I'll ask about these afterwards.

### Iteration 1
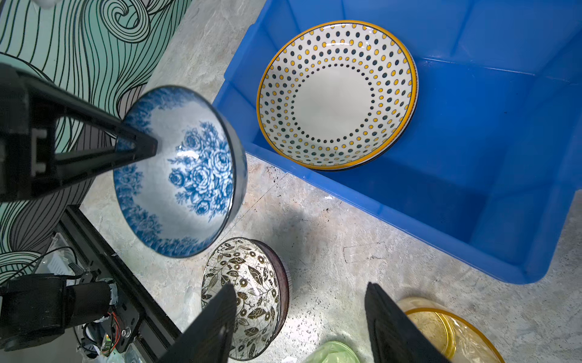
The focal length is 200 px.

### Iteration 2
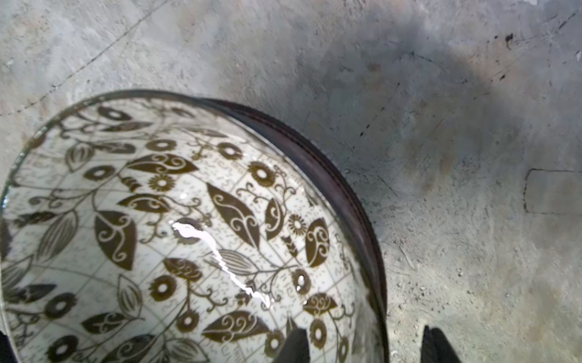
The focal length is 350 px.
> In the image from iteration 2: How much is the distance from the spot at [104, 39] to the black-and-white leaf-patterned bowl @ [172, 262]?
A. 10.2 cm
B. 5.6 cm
A. 10.2 cm
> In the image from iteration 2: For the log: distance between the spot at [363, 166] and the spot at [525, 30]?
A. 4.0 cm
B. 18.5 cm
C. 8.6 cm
C. 8.6 cm
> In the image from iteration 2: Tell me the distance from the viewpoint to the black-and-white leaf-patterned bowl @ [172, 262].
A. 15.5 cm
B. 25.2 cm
A. 15.5 cm
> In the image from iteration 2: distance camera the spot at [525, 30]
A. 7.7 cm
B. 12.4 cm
B. 12.4 cm
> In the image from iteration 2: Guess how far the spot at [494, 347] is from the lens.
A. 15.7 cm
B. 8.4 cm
A. 15.7 cm
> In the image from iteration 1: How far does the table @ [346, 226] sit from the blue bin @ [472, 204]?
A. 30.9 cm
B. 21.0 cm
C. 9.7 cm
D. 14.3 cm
D. 14.3 cm
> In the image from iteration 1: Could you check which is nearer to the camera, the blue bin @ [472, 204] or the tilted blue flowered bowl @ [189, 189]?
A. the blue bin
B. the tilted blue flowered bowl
B. the tilted blue flowered bowl
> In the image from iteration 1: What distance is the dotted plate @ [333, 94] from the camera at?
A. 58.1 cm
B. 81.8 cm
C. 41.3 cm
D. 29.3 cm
D. 29.3 cm
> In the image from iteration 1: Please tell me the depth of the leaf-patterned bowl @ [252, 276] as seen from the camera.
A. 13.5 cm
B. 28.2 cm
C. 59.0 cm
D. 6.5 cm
B. 28.2 cm
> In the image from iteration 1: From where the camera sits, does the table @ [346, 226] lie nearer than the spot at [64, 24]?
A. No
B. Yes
B. Yes
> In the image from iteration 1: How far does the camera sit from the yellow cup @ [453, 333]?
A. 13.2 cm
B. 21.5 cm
B. 21.5 cm
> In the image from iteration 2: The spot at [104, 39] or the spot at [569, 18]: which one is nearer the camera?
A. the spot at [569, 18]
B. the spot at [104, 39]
A. the spot at [569, 18]
